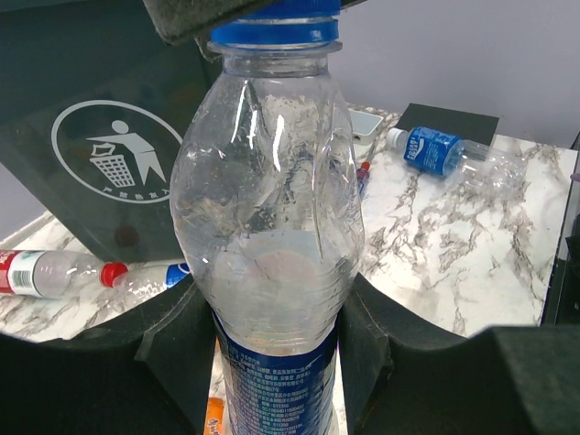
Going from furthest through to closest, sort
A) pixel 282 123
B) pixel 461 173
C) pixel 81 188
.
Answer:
1. pixel 461 173
2. pixel 81 188
3. pixel 282 123

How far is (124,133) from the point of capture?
341mm

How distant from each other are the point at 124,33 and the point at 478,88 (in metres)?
0.594

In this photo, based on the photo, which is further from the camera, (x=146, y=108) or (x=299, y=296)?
(x=146, y=108)

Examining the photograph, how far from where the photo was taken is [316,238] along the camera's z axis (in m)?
0.091

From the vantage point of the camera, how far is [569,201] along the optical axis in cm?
50.4

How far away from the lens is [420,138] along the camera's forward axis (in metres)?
0.551

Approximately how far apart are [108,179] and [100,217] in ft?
0.234

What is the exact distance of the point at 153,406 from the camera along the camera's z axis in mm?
72

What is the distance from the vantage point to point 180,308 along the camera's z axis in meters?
0.092

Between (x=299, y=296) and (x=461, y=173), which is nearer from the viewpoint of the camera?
(x=299, y=296)

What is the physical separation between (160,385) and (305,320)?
41 millimetres

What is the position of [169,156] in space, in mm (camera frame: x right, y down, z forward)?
(-121, -62, 365)

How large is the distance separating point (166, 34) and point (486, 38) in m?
0.665

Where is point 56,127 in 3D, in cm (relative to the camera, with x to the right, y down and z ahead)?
(-21.7, -8.3, 33.4)

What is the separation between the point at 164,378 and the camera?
78 mm

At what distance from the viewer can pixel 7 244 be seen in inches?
23.34

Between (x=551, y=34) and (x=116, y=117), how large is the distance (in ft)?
2.010

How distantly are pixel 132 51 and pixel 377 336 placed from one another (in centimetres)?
30.0

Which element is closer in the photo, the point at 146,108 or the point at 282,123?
the point at 282,123

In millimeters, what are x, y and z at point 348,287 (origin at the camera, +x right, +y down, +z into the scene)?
(17, 21, 106)

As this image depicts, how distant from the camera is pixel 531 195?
0.518 m

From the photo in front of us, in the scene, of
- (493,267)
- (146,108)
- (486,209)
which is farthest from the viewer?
(486,209)
